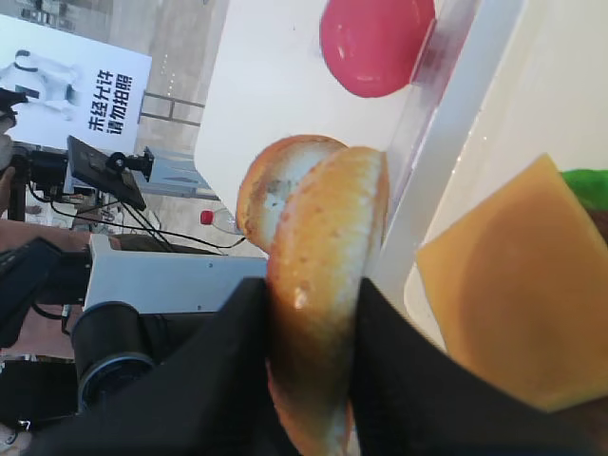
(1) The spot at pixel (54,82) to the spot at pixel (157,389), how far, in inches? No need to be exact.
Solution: 104 inches
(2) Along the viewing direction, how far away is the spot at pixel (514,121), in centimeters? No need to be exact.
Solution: 25 centimeters
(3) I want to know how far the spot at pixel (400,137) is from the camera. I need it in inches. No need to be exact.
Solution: 11 inches
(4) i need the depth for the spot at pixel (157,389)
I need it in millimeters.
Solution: 69 millimeters
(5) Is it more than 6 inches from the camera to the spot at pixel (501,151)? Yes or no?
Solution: Yes
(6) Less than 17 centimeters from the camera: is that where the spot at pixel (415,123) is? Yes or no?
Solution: No
